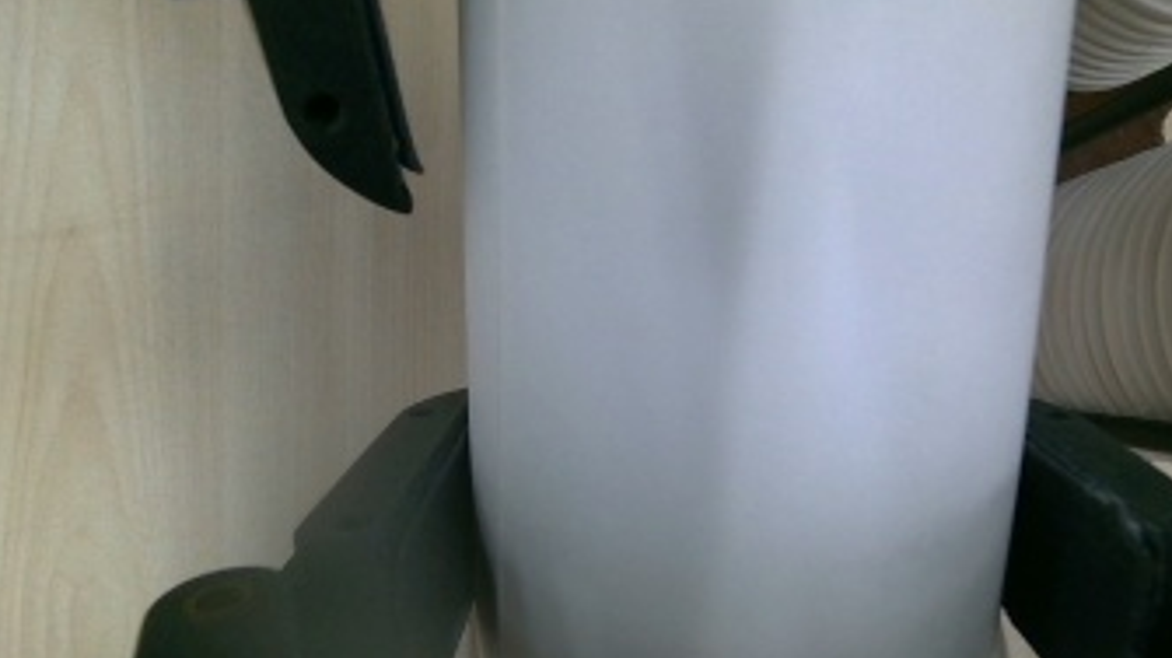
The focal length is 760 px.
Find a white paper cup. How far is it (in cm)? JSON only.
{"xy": [760, 138], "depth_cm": 5.7}
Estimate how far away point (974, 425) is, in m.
0.069
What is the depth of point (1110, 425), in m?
0.161
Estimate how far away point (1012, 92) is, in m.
0.062
